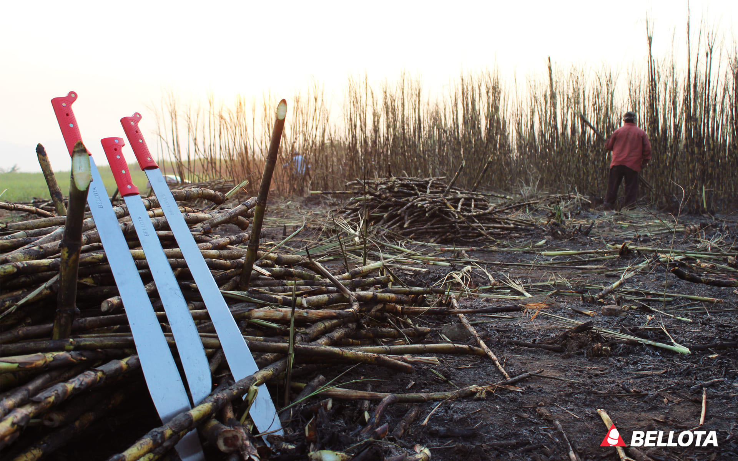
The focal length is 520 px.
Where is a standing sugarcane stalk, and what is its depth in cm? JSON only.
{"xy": [72, 242], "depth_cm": 94.5}
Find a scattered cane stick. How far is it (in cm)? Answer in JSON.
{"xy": [263, 195], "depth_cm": 120.4}
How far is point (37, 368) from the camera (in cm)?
96.6
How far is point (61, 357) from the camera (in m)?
1.01
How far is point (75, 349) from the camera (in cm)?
104.9
